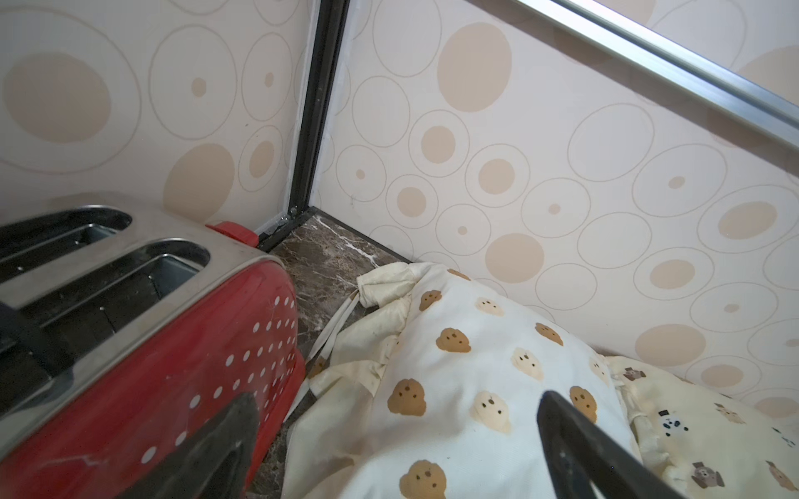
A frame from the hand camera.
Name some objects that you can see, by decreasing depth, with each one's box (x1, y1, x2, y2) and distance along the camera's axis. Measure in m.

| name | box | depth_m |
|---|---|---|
| white pillow | [327, 265, 637, 499] | 0.264 |
| red toaster | [0, 193, 305, 499] | 0.124 |

